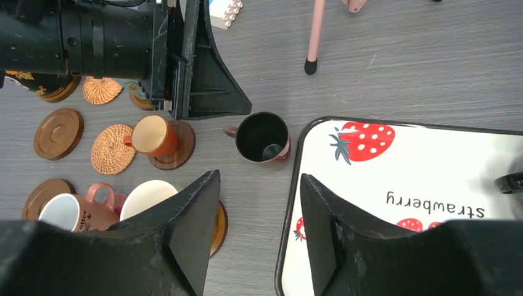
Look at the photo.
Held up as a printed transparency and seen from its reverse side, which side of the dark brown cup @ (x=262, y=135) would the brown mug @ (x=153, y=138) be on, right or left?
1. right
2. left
1. right

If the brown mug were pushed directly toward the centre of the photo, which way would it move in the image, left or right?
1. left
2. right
2. right

